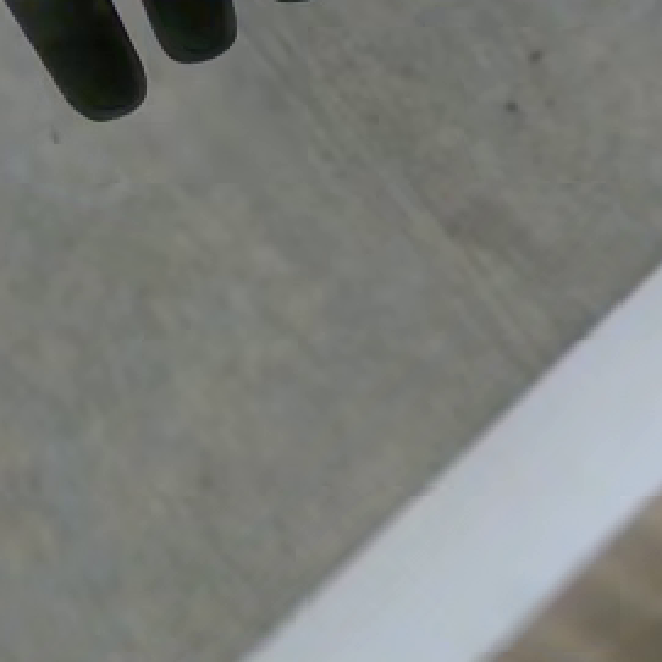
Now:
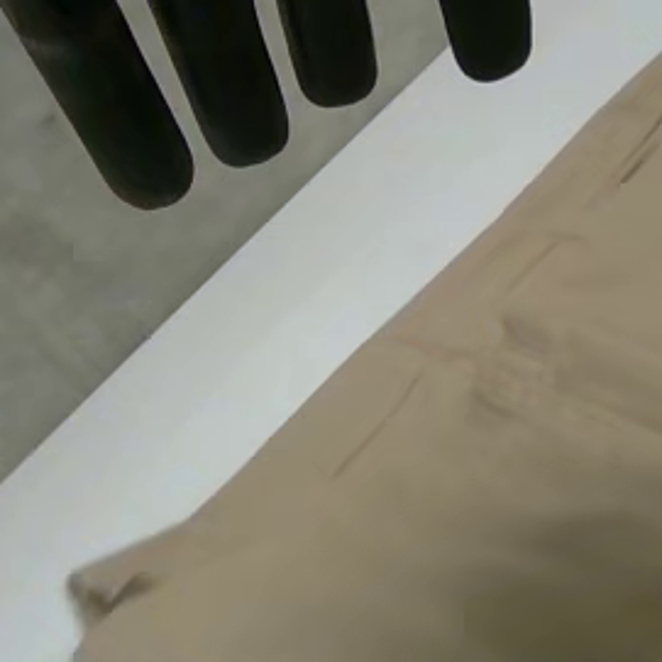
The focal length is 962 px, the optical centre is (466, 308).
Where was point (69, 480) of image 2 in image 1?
[529, 461]
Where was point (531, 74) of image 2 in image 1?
out of view
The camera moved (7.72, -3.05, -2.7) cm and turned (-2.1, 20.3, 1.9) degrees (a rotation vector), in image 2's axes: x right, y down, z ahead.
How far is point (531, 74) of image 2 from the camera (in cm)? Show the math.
Match in image 1: out of view, so can't triangulate
Depth ≈ 64.6 cm
